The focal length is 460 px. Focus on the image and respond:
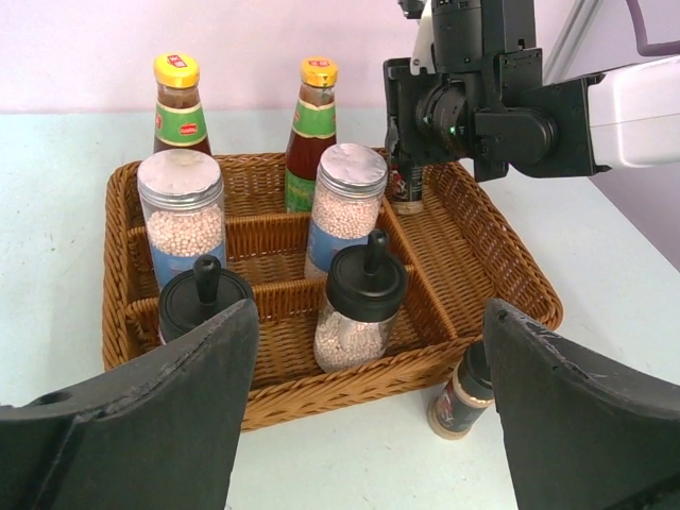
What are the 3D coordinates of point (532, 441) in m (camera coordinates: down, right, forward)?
(0.042, 0.044, 0.100)

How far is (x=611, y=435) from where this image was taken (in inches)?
2.61

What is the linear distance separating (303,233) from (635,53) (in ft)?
1.97

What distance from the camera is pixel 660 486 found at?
0.188ft

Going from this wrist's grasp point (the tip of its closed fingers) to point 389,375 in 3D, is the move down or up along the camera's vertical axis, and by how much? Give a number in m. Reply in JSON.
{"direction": "down", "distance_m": 0.078}

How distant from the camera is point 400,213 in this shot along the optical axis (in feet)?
1.83

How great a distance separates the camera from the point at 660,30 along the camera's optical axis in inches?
24.73

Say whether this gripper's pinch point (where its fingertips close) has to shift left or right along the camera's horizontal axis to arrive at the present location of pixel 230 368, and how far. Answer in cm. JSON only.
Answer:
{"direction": "left", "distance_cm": 3.9}

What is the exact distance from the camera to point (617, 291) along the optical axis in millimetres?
542

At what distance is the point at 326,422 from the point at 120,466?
1.108 ft

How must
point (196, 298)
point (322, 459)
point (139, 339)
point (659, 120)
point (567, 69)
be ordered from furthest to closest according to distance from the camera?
point (567, 69) > point (139, 339) > point (322, 459) > point (196, 298) > point (659, 120)

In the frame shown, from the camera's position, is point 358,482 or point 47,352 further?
point 47,352

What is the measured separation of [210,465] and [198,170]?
270mm

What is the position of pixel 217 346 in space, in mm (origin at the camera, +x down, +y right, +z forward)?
(22, -29, 111)

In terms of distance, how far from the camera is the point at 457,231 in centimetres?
56.1

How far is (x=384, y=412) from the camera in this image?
0.40 meters

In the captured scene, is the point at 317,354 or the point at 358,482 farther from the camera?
the point at 317,354

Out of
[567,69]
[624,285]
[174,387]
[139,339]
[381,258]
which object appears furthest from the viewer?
[567,69]

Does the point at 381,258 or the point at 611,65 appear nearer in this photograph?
the point at 381,258

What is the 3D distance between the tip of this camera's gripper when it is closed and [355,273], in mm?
198

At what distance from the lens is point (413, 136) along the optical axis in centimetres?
43.3

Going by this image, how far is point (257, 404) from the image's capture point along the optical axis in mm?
328

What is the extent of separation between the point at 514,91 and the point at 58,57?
55.1cm

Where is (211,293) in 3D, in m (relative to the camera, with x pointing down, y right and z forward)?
(0.025, -0.081, 0.300)

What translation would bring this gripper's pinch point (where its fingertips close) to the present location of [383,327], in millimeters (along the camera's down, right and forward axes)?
(39, 24, 211)

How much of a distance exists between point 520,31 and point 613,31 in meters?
0.55

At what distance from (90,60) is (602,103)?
59.6cm
